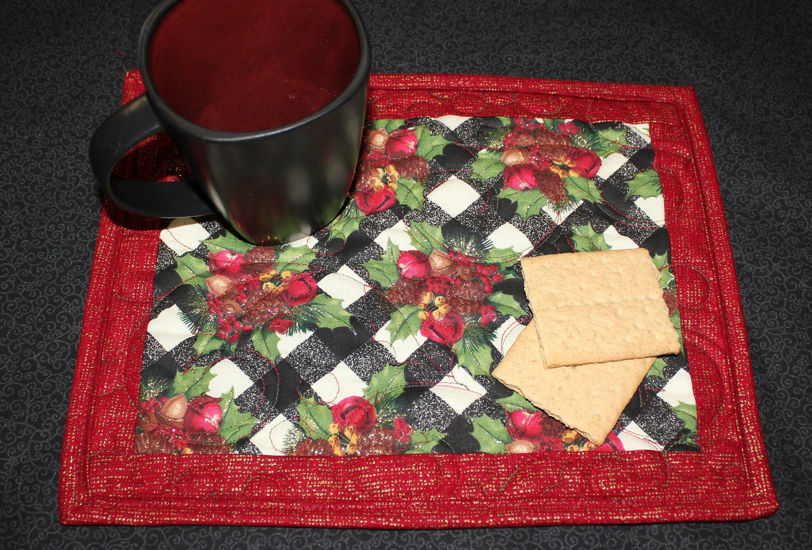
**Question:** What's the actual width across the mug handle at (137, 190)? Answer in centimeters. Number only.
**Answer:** 3.3

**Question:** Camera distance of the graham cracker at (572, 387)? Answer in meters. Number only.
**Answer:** 0.338

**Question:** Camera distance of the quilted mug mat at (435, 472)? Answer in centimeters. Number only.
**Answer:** 33.5

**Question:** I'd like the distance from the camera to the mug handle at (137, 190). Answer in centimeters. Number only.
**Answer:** 32.9

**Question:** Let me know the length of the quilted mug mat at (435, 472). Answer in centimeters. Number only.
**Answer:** 28.5

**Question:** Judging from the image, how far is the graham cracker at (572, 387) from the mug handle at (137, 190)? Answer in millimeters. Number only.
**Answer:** 196

